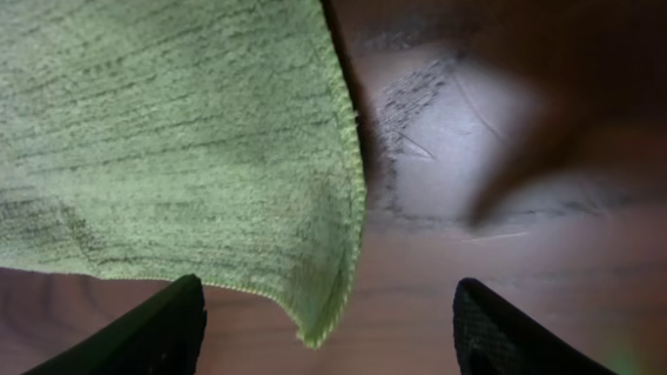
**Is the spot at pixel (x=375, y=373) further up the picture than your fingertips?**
No.

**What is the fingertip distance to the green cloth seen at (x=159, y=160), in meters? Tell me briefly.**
Around 0.075 meters, I'd say.

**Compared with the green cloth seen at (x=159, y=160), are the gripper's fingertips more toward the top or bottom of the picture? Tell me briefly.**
The gripper's fingertips are nearer the bottom of the picture than the green cloth seen at (x=159, y=160).

